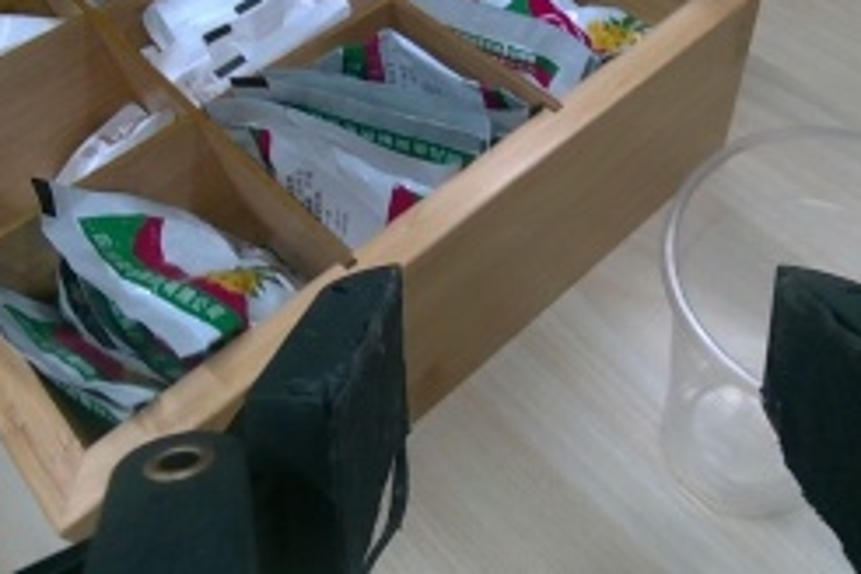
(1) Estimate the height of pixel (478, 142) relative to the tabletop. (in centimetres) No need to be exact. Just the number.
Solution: 8
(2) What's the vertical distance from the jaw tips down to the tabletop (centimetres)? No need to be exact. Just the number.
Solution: 12
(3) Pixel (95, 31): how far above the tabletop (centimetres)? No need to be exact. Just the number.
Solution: 7
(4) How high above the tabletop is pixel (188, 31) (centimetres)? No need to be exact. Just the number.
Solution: 6
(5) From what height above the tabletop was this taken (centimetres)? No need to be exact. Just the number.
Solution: 22
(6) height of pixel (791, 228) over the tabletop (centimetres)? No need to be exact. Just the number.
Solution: 7
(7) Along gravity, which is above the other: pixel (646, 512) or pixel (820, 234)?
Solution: pixel (820, 234)
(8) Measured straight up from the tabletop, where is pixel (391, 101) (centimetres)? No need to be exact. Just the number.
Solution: 7
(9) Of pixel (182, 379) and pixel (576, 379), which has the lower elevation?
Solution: pixel (576, 379)
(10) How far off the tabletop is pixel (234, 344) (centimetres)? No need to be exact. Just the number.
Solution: 7
